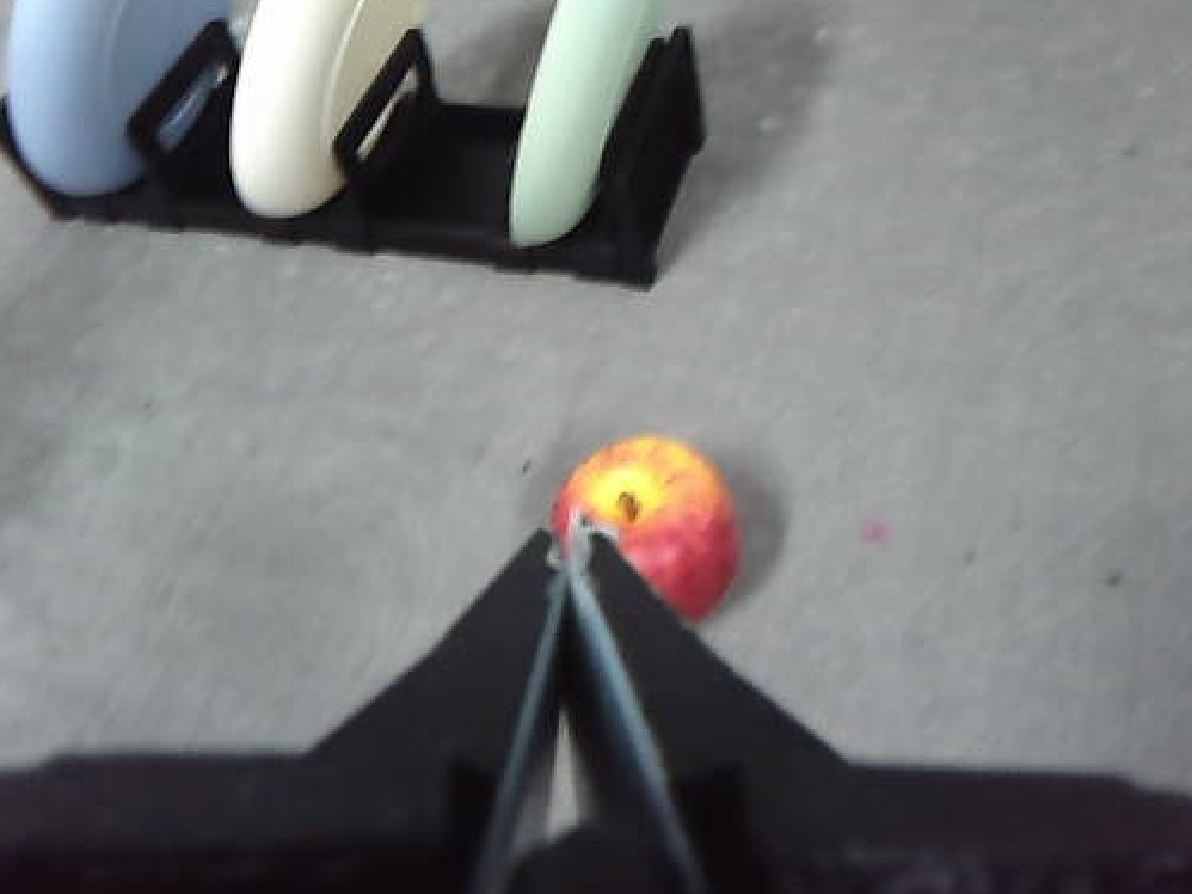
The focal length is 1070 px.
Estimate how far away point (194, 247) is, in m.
0.65
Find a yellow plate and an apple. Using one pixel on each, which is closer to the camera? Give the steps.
Yellow plate: at (335, 32), depth ≈ 50.1 cm
Apple: at (650, 519), depth ≈ 40.2 cm
Compare the depths: 40.2 < 50.1
Closer to the camera: apple
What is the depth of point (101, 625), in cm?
49.3
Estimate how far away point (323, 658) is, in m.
0.46
